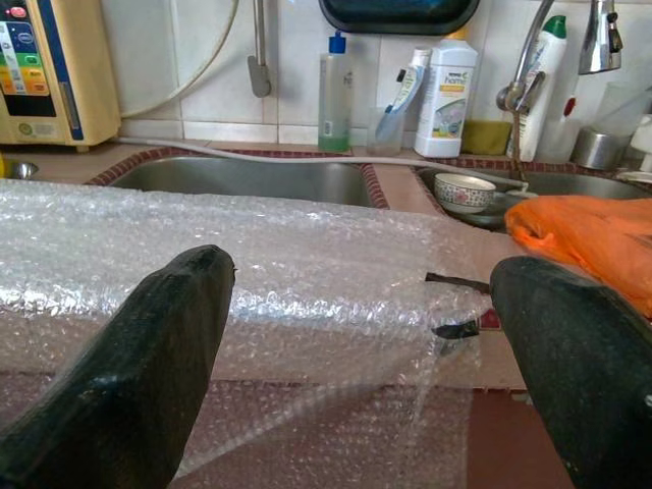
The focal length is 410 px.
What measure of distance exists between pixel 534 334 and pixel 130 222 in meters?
0.38

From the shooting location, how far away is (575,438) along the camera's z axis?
0.07m

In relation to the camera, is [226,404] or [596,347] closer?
[596,347]

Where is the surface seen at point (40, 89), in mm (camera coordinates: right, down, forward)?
(-446, -227, 633)

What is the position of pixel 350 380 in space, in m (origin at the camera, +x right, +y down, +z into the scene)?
(0.019, 0.118, 0.333)

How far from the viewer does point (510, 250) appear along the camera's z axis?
0.44 metres

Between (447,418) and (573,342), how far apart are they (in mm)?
325

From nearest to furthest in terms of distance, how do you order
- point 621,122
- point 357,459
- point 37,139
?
point 357,459 < point 37,139 < point 621,122

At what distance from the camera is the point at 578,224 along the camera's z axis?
0.42 m

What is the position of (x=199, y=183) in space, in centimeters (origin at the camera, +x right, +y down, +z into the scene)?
(-24.4, -9.9, 77.8)

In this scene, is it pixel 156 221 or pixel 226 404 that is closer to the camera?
pixel 226 404

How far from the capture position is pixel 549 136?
76.9 centimetres

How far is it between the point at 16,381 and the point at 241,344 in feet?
0.69

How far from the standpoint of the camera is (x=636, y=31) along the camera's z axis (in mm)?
717

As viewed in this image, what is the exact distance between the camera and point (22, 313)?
32.1 centimetres

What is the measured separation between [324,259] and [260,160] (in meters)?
0.44

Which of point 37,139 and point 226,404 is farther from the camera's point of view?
point 37,139

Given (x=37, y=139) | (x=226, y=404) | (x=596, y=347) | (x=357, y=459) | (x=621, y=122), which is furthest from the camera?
(x=621, y=122)

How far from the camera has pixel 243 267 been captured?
1.104 ft

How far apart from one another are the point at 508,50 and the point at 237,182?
22.28 inches

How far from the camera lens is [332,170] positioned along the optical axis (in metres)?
0.75

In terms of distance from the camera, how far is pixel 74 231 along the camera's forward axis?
37.3 cm

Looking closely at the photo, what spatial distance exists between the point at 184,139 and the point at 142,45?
182mm
